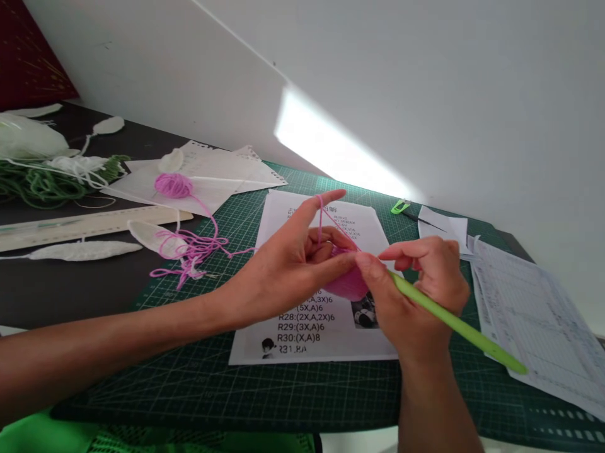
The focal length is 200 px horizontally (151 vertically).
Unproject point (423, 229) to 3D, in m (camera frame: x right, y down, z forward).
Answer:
(0.231, 0.007, 0.376)

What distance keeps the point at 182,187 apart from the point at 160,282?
151 millimetres

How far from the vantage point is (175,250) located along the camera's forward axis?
21.9 centimetres

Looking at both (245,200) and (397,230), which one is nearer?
(245,200)

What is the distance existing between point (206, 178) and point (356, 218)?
26.3 cm

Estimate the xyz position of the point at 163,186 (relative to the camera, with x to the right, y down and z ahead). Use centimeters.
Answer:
(-17.1, -6.6, 24.9)

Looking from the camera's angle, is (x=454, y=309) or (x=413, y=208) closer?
(x=454, y=309)

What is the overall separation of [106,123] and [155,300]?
15.46 inches

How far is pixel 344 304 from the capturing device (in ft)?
0.74

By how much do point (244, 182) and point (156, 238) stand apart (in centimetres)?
17.3

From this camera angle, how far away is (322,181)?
0.41 metres

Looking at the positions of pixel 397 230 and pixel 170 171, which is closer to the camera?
pixel 170 171

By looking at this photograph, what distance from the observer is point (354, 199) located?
398 mm

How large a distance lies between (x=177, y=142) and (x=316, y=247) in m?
0.37

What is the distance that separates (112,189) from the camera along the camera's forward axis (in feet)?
0.82

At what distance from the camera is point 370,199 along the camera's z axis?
0.41 meters

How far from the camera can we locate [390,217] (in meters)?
0.39

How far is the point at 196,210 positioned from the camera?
0.27 m

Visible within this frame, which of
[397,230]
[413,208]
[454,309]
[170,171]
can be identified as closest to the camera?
[454,309]

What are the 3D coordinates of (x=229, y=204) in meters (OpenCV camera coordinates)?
(-0.107, -0.043, 0.294)

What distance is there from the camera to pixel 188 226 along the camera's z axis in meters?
0.25

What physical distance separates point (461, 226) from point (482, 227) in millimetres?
112

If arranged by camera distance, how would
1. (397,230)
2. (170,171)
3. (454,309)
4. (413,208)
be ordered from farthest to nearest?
1. (413,208)
2. (397,230)
3. (170,171)
4. (454,309)
